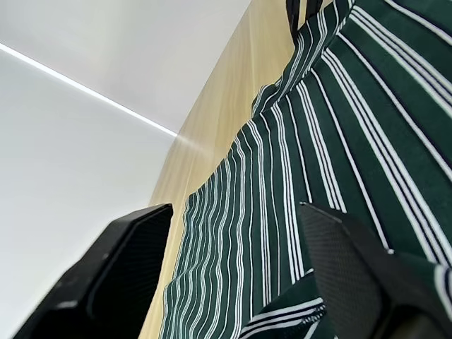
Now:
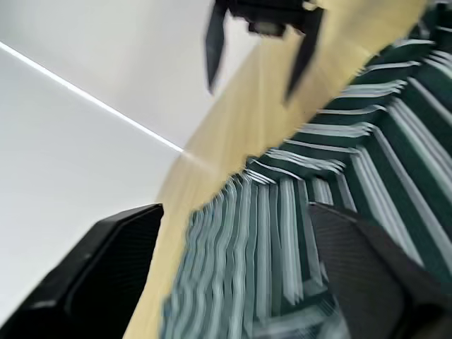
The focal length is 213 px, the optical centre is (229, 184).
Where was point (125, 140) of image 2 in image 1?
[118, 126]
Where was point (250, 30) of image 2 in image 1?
out of view
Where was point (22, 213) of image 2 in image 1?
[20, 206]
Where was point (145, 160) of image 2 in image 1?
[140, 147]
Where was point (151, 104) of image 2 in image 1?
[142, 87]
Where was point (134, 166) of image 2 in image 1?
[130, 153]
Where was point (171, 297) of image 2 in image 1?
[172, 281]
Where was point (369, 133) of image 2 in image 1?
moved
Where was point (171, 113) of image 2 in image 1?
[164, 95]
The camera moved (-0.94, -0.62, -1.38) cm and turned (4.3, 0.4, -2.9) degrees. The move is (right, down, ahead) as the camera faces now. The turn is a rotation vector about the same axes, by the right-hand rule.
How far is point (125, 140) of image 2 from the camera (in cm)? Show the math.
In image 1: (118, 126)
Lens distortion: small
Corrected for the turn = (118, 126) rotated by (-4.3, -0.4, 2.9) degrees = (121, 137)
Parallax in x = 121 − 125 = -4 px, too small to triangulate
Depth ≈ 91.8 cm
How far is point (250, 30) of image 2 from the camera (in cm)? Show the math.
In image 1: out of view, so can't triangulate
Depth ≈ 21.4 cm
